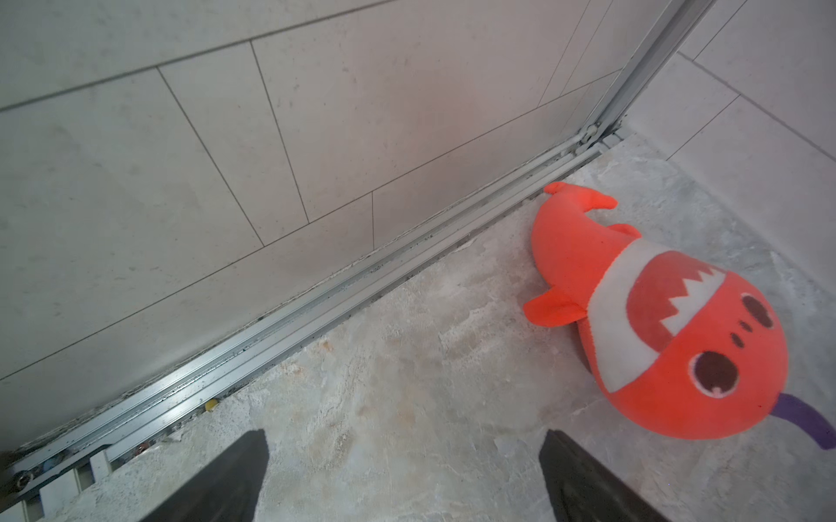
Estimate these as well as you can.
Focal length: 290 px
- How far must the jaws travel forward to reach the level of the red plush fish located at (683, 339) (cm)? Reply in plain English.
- The forward distance from the fingertips along the gripper's pointing direction to the red plush fish located at (683, 339) is 7.7 cm.
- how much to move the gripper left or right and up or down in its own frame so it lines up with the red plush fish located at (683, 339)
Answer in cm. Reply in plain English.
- In gripper coordinates, pointing the fingers straight at the red plush fish located at (683, 339) calls for a shift of 17.0 cm to the right and 2.4 cm down.
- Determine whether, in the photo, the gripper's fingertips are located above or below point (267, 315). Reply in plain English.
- In the photo, the gripper's fingertips are below point (267, 315).
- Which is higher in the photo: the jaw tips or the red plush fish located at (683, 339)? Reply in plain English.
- In the photo, the red plush fish located at (683, 339) appears higher than the jaw tips.
